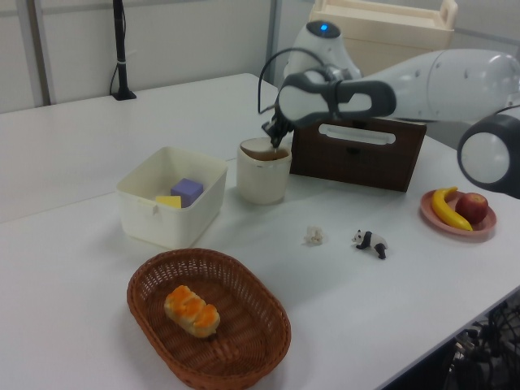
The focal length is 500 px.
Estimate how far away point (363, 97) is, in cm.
80.5
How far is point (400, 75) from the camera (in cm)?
77.4
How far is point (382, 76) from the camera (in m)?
0.790
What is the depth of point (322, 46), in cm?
94.4
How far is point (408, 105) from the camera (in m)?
0.778
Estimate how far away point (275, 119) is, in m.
1.139
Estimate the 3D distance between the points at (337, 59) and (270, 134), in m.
0.270
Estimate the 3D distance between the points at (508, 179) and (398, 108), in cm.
22.0
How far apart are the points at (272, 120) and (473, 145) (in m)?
0.564
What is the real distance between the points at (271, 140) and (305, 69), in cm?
27.0
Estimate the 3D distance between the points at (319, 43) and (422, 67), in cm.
24.7
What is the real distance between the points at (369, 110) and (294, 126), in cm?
40.9
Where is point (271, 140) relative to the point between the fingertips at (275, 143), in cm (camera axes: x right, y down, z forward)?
-0.9, -0.4, -2.1
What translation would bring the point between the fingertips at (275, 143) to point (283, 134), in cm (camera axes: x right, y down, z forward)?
2.0, -1.8, -4.1
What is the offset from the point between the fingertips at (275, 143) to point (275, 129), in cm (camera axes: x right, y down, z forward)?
-0.1, -2.9, -4.6
